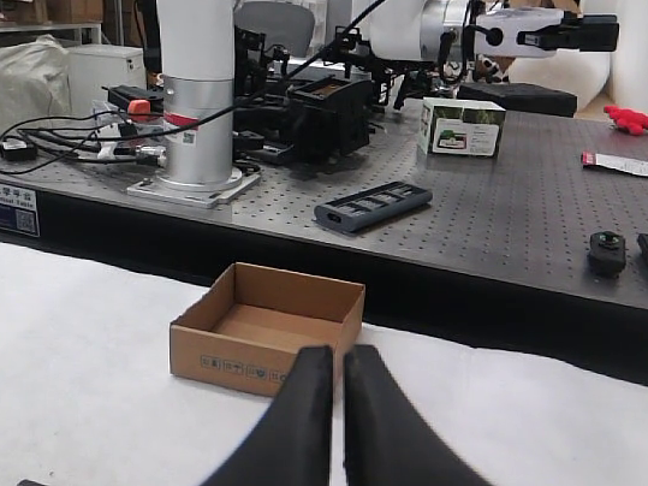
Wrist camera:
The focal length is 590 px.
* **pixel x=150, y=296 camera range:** 67.1 centimetres
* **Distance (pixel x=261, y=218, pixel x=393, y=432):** 68.5 centimetres
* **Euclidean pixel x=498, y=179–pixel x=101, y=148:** 64.1 centimetres
